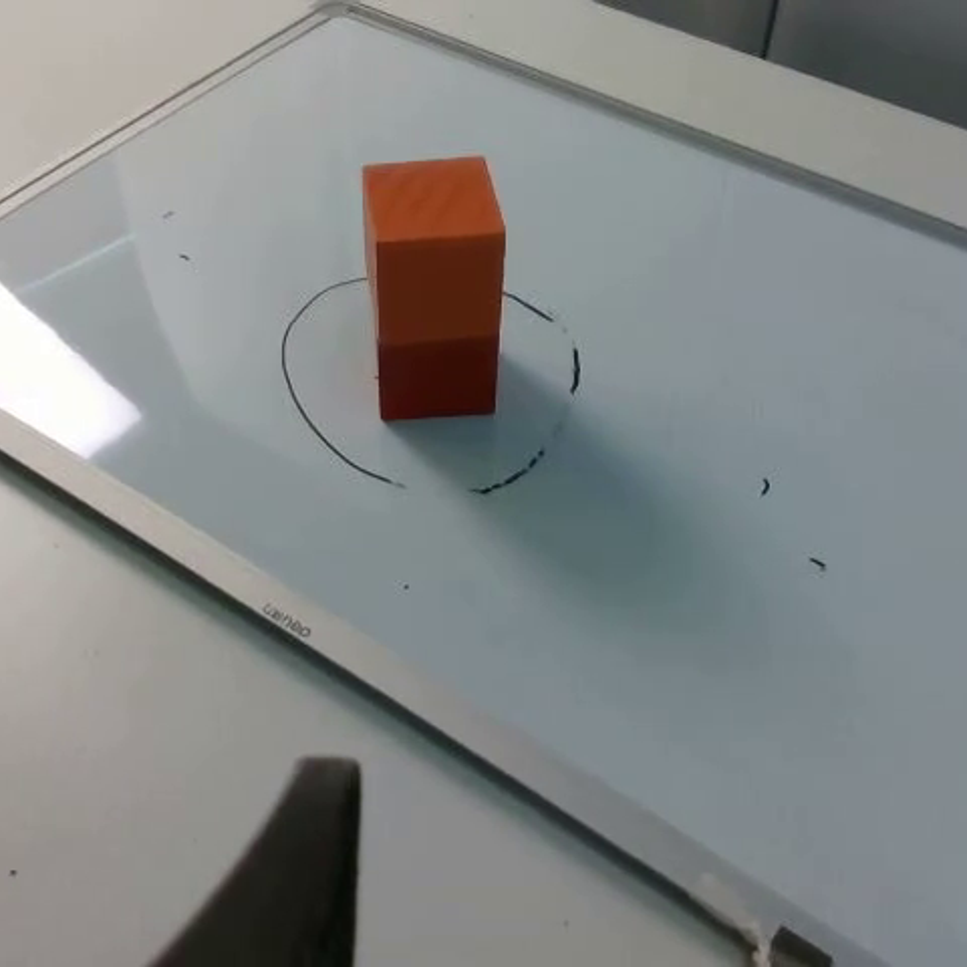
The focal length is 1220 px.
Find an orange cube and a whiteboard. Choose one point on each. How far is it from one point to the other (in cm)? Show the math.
Orange cube: pixel (436, 230), depth ~ 45.5 cm
Whiteboard: pixel (744, 573), depth ~ 47.9 cm
Offset in the image plane ~ 17.6 cm
Depth offset = 47.9 - 45.5 = 2.4 cm
Straight-line distance = sqrt(offset in the image plane**2 + depth offset**2) = sqrt(17.6**2 + 2.4**2) = 17.8 cm
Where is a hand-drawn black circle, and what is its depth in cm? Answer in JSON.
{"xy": [542, 317], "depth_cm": 57.7}
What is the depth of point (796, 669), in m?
0.45
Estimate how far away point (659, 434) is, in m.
0.53
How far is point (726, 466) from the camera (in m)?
0.52
